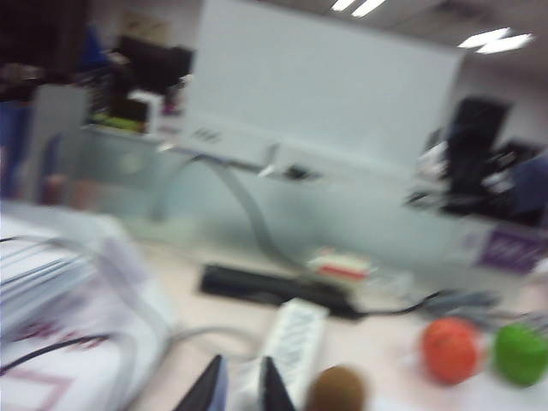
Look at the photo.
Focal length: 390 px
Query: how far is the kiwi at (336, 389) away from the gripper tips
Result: 32cm
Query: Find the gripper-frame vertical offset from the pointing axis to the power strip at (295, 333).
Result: down: 28cm
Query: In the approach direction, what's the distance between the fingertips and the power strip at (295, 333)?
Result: 27cm
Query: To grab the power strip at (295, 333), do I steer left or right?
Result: right
